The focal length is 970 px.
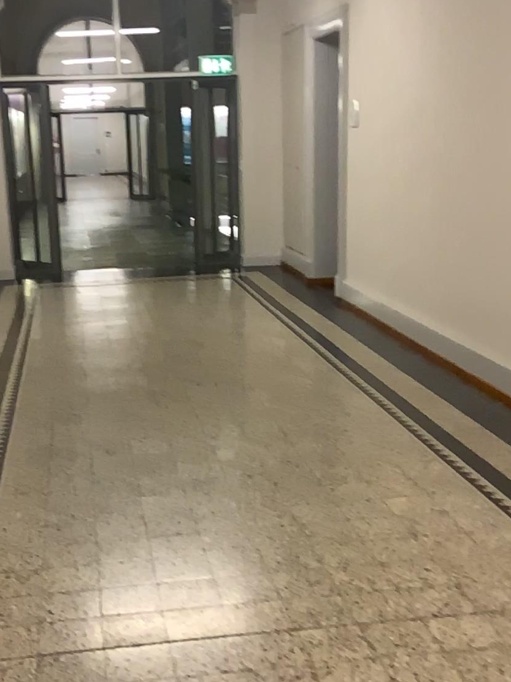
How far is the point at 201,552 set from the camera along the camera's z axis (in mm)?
3594

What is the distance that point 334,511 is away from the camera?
3962mm

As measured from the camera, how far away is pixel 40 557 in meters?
3.56

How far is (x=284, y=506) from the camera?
4017 mm

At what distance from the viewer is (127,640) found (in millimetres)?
2975

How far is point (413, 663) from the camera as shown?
285cm

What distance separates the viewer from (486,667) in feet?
9.26

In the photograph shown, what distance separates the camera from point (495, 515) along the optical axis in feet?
12.8

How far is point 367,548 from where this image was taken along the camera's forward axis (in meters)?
3.62
